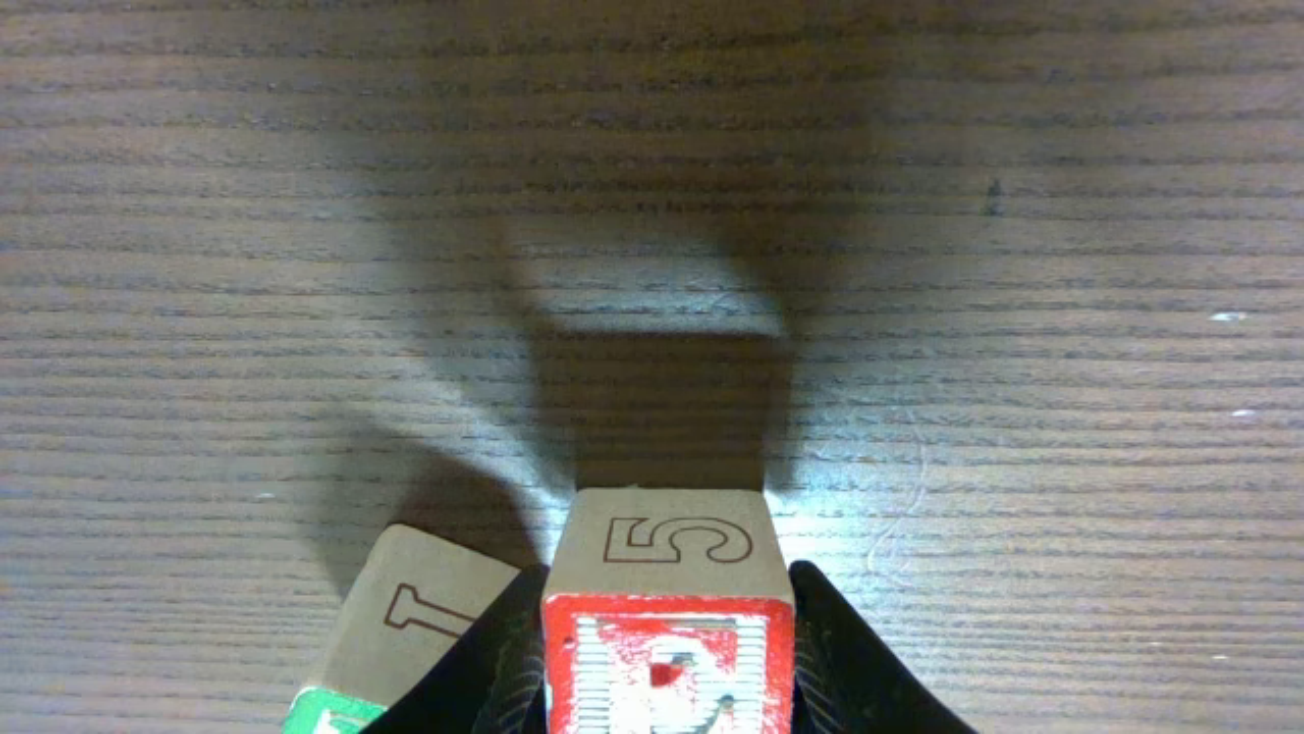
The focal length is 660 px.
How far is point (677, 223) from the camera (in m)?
0.083
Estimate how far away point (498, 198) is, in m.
0.082
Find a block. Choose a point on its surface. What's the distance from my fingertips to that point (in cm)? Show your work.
Where the fingertips would meet: at (650, 602), depth: about 9.5 cm
Block: at (667, 592), depth: about 7.6 cm
Forward = object depth - fingertip depth = 7.6 - 9.5 = -1.9 cm
Right of the fingertips: about 0.2 cm
Down from the fingertips: about -0.8 cm
Total distance = sqrt(forward^2 + right^2 + down^2) = sqrt((-1.9)^2 + 0.2^2 + (-0.8)^2) = 2.1 cm
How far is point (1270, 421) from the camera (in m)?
0.096
